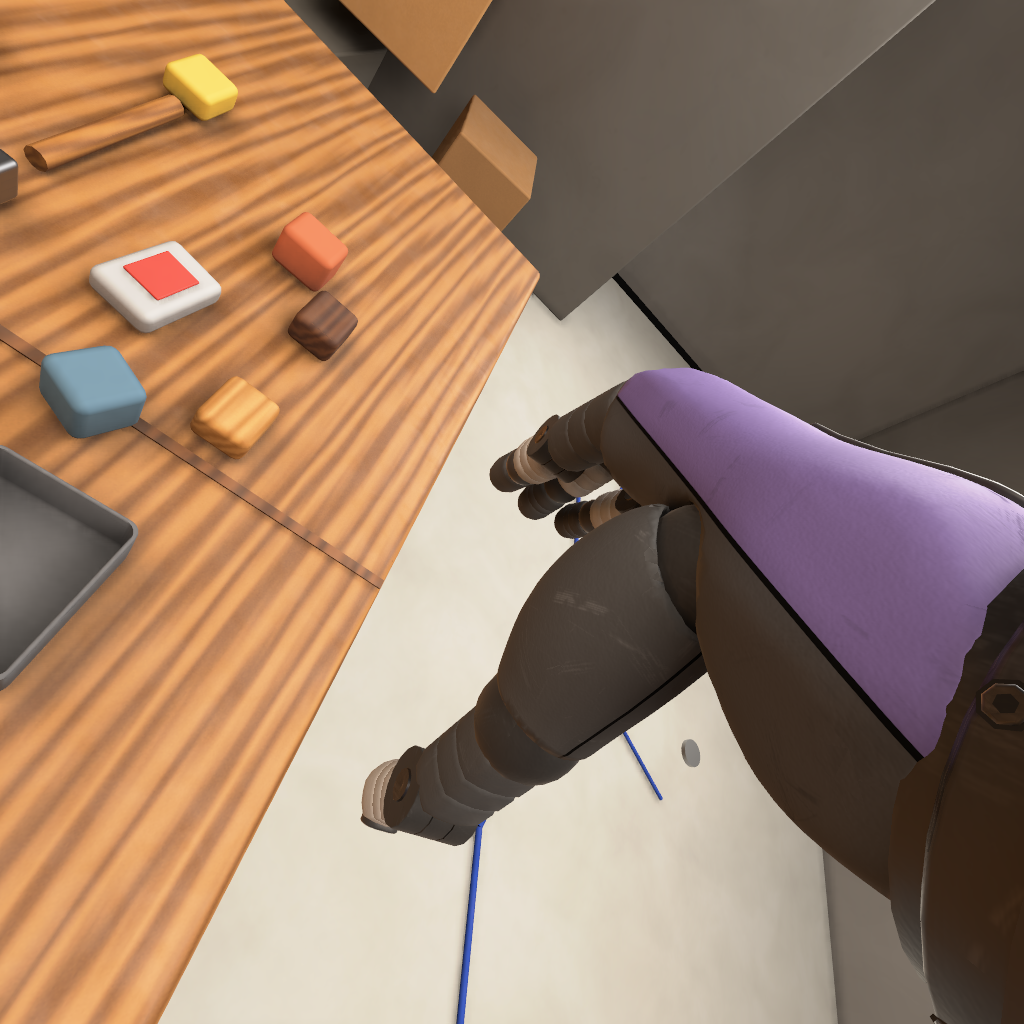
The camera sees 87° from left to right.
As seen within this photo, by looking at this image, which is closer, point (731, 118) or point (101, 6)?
point (101, 6)

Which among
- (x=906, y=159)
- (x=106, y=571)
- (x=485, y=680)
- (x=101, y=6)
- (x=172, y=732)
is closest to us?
(x=106, y=571)

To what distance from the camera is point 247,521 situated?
1.559 feet

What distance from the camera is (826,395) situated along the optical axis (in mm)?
3233

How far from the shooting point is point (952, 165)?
2325mm

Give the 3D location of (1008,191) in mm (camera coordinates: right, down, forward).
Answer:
(2142, -1383, 2339)

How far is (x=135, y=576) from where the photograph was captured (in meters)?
0.406

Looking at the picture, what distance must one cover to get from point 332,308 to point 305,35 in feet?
1.728

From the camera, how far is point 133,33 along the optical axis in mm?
588

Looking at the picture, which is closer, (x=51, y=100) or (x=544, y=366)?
(x=51, y=100)

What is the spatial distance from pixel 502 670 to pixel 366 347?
1.998 feet

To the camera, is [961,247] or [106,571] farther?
[961,247]

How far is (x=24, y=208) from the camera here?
45.0 cm

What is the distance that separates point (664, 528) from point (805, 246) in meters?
3.258

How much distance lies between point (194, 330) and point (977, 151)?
124.27 inches

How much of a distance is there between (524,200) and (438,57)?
1.429 feet

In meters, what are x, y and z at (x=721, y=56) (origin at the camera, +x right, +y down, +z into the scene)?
(0.632, -1.375, 1.636)

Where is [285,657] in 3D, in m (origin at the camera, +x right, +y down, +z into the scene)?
(-0.190, 0.122, 0.454)

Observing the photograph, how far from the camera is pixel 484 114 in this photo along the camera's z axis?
173.8cm

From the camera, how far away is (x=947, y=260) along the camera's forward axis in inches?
101.56

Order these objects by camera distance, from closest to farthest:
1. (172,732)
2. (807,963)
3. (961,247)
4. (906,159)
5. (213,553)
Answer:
(172,732) → (213,553) → (807,963) → (906,159) → (961,247)

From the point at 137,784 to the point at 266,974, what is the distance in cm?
85.7

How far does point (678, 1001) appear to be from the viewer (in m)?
1.478
